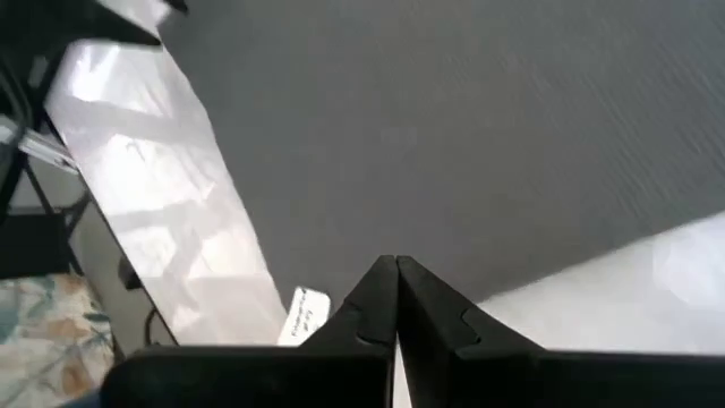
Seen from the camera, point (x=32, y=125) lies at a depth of 0.45 metres.
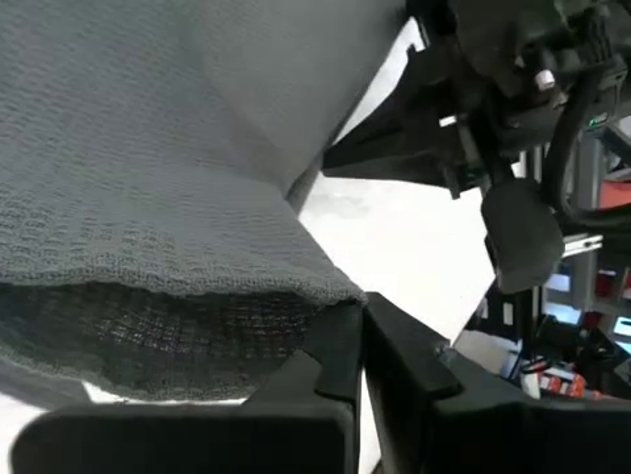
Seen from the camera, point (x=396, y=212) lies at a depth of 0.35 metres.
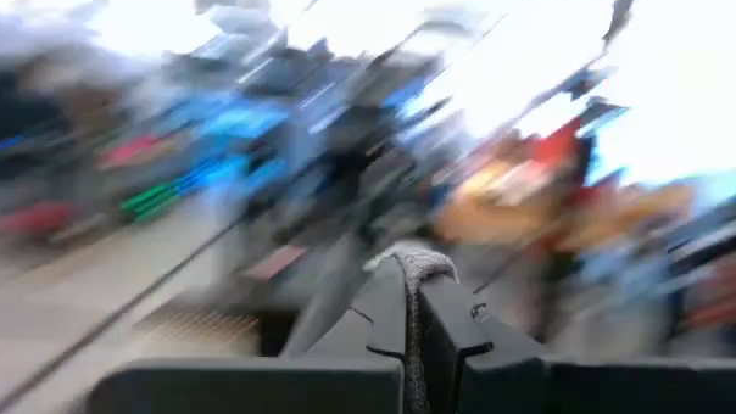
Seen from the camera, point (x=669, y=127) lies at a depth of 2.78 metres.
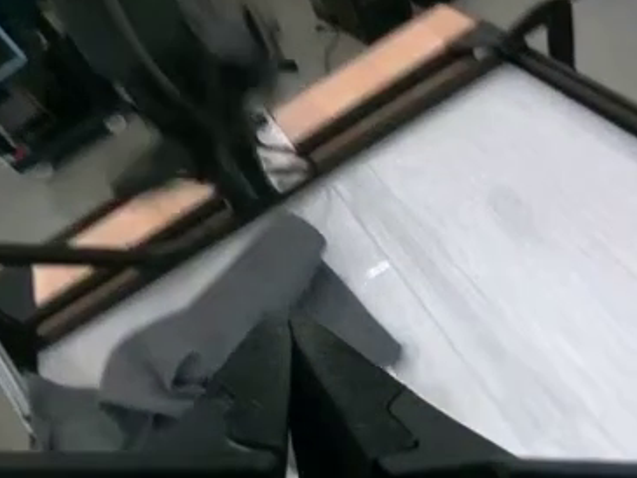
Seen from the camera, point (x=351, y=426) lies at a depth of 0.07 metres.
